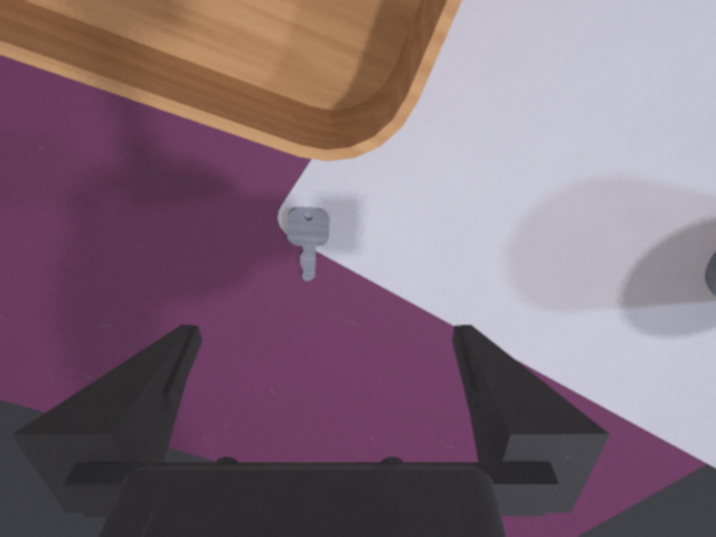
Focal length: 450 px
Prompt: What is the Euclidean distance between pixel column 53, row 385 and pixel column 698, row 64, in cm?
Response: 39.8 centimeters

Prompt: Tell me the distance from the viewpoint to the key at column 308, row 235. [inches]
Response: 9.1 inches

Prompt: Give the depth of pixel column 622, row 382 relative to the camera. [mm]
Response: 306 millimeters

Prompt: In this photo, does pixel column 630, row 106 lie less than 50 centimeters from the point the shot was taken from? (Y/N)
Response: Y

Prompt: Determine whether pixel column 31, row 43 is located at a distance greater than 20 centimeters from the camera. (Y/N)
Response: N

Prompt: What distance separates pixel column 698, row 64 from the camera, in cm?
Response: 19.0 centimeters

